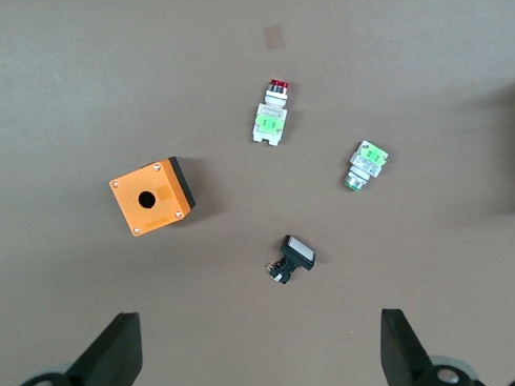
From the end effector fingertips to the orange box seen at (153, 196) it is 39 cm.
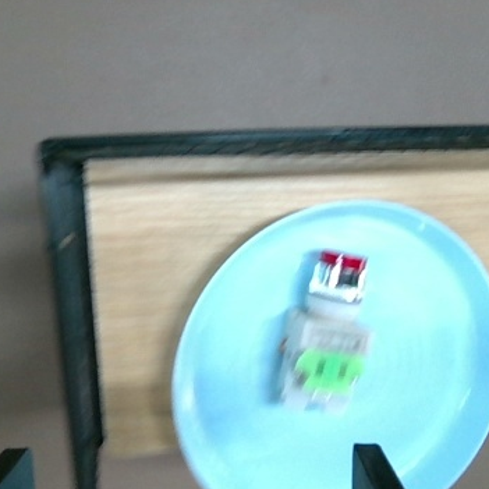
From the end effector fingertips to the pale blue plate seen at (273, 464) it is 15 cm.
